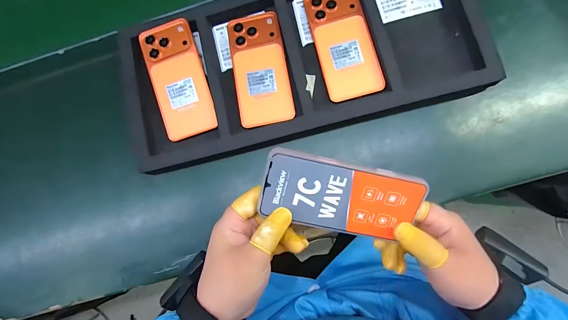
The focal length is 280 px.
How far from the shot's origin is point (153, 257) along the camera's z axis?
15.65 inches

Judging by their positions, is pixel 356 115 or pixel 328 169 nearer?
pixel 328 169

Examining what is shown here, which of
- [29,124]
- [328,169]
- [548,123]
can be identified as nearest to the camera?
[328,169]

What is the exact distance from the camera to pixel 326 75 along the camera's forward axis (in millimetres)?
387

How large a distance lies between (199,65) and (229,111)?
7.9 centimetres

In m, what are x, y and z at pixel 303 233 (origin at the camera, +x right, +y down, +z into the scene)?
(0.026, 0.098, 0.381)

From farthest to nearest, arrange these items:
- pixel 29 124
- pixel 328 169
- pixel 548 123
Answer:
pixel 29 124
pixel 548 123
pixel 328 169

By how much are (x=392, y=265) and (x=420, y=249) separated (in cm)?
6.0

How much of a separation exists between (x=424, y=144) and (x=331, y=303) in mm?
243

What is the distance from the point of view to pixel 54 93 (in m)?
0.454

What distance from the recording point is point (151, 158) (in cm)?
38.9

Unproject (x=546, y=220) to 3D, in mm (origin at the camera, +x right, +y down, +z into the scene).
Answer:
(980, 226, 1058)

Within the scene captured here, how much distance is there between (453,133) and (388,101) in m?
0.101

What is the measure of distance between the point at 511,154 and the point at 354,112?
0.696ft

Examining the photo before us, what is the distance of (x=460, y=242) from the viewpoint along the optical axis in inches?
11.37

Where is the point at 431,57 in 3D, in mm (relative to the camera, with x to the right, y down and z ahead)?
(197, -136, 377)

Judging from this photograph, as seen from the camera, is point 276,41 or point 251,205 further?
point 276,41

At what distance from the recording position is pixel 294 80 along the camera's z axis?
15.00 inches

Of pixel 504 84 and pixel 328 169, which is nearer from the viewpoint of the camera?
pixel 328 169

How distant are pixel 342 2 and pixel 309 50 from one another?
0.260 feet

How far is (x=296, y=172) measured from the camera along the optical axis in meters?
0.281

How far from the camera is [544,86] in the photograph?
1.219 ft

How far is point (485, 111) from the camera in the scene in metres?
0.377
